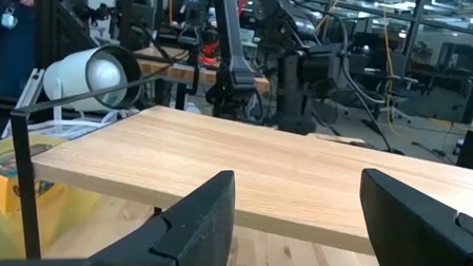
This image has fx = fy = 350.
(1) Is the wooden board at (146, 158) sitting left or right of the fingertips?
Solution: left
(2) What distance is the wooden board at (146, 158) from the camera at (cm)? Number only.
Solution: 26.9
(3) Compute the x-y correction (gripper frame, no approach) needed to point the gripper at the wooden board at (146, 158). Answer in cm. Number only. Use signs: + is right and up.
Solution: (-10.9, -5.8)
